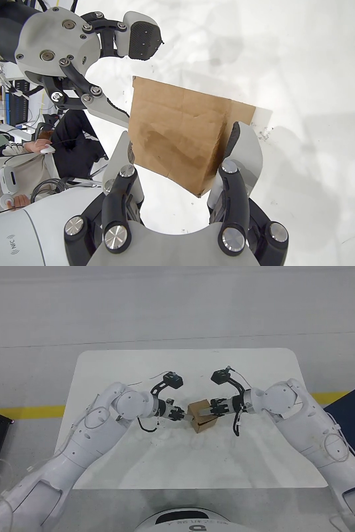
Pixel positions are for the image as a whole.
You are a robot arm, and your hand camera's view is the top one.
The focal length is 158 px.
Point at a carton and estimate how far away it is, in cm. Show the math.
Position in the image: (177, 132)
Edges: (173, 181), (196, 91)
Size in pixels = sqrt((196 - 173)^2 + (181 - 91)^2) = 93 px
Actual size ≈ 7.6 cm
Depth = focal length * actual size / size in pixels = 158 * 7.6 / 93 = 12.9 cm
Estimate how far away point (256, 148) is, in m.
0.095
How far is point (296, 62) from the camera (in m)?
0.142
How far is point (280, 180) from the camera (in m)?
0.159
